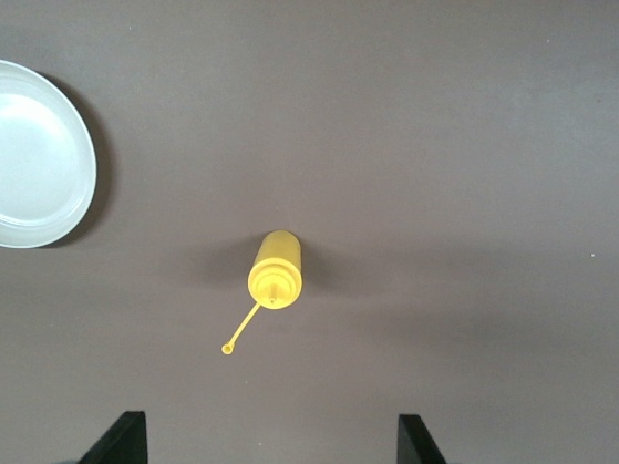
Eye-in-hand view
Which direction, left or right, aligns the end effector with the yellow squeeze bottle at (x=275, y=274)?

Pretty sure it's left.

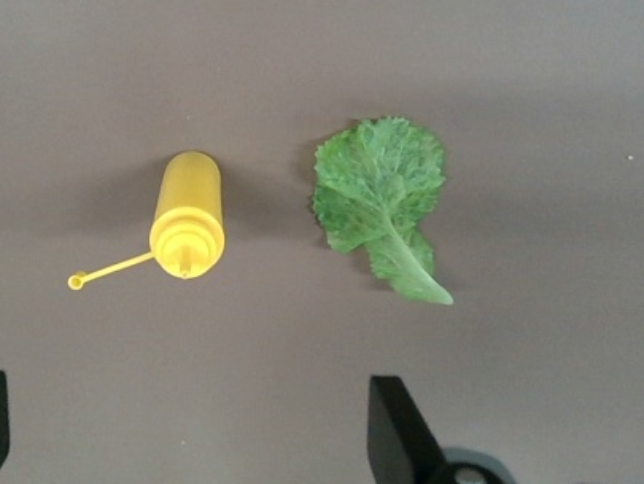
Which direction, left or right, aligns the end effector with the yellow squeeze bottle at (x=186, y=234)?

Pretty sure it's left.

